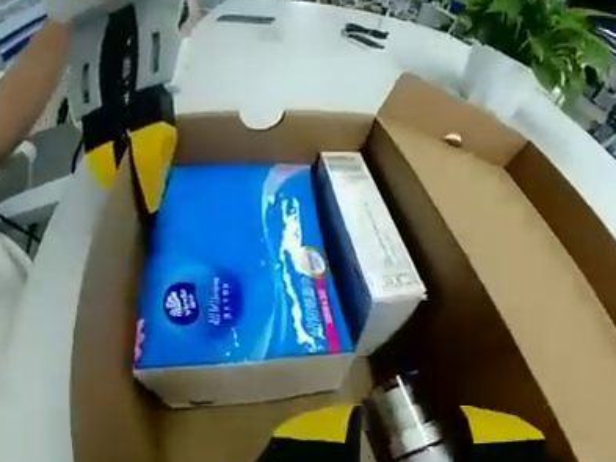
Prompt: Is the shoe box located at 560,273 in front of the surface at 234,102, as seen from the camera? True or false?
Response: True.

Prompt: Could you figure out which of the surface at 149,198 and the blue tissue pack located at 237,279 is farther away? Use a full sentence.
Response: For the surface at 149,198 versus the blue tissue pack located at 237,279, the deeper object is the surface at 149,198.

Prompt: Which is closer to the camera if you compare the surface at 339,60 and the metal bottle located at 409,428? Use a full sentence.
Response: Of the metal bottle located at 409,428 and the surface at 339,60, the one nearer the lens is the metal bottle located at 409,428.

